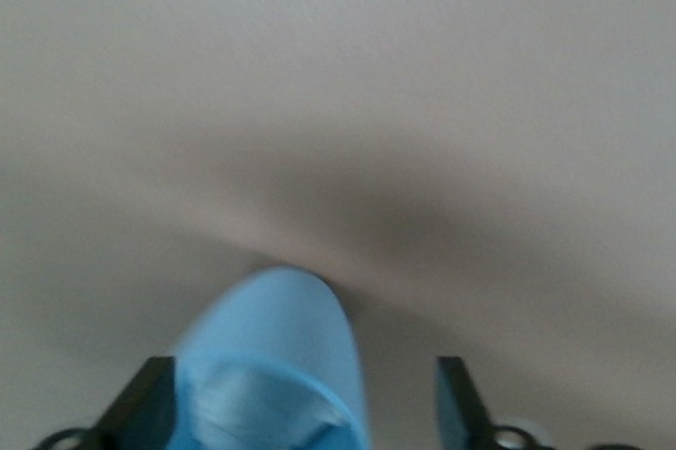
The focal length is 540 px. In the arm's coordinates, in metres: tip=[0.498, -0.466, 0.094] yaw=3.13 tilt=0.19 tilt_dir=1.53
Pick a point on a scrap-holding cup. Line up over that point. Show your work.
Scrap-holding cup: at (285, 327)
Spot straight below the gripper: (306, 372)
Gap right in the image ≈ -0.009 m
Gap up in the image ≈ -0.001 m
Image right, in the arm's axes = (cos(yaw), sin(yaw)) = (cos(3.13), sin(3.13)) = (-1.000, 0.012)
Image up, in the arm's axes = (-sin(yaw), cos(yaw)) = (-0.012, -1.000)
Move = gap right · image right + gap up · image up = -0.009 · (-1.000, 0.012) + (-0.001) · (-0.012, -1.000) = (0.009, 0.001) m
Target = tip + move = (0.498, -0.466) + (0.009, 0.001) = (0.507, -0.465) m
Length of the move = √(0.009² + 0.001²) = 0.009 m
Lined up to begin with (within 0.02 m)? 0.009 < 0.02, so yes
